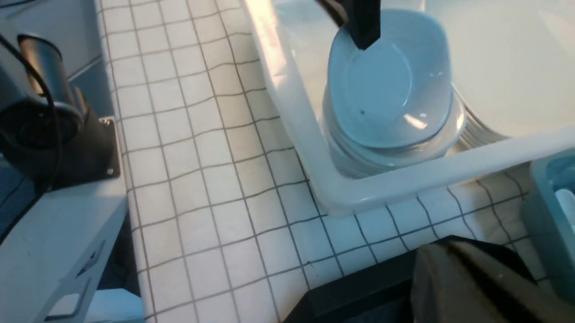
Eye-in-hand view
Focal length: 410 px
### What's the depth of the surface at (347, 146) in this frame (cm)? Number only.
38

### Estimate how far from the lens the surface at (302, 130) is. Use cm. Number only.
35

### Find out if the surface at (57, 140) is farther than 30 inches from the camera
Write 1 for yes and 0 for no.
0

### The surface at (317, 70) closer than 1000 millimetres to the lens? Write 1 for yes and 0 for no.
1

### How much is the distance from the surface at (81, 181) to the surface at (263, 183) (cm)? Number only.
21

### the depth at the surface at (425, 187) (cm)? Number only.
34

